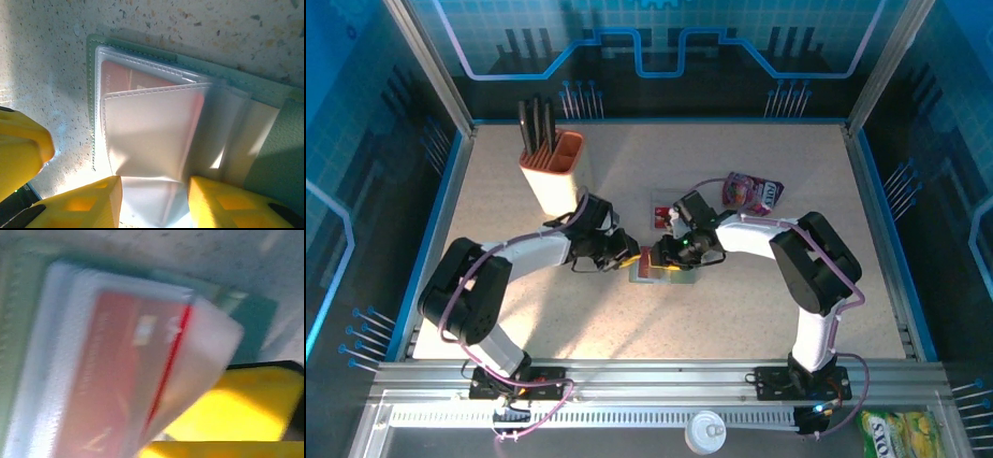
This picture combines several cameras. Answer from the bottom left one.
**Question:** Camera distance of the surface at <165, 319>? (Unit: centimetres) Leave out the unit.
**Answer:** 13

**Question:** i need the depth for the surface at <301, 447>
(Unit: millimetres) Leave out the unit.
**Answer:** 117

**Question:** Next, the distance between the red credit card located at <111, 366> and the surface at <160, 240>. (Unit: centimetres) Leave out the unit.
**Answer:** 5

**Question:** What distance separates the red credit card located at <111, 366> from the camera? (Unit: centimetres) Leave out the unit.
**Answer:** 12

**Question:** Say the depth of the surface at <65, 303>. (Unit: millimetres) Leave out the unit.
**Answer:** 102

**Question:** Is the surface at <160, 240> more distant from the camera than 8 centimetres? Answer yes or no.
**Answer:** Yes

